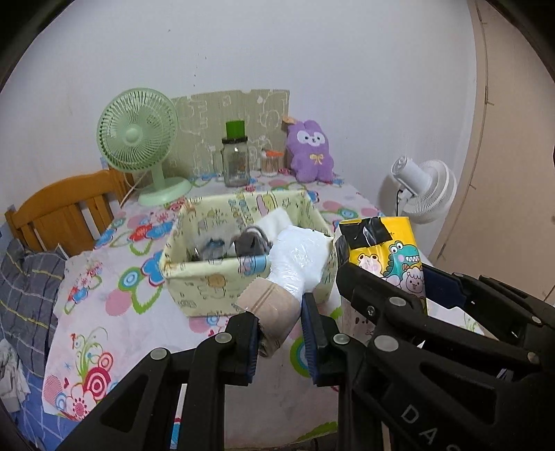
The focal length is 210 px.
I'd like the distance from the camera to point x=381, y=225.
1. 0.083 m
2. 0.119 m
2.
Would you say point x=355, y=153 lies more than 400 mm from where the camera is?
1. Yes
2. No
1.
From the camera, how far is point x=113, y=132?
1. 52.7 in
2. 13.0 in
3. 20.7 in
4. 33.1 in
2.
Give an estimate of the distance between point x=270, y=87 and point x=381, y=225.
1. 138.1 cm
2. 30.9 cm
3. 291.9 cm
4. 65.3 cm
4.
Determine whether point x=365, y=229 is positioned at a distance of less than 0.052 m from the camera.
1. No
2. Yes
1.
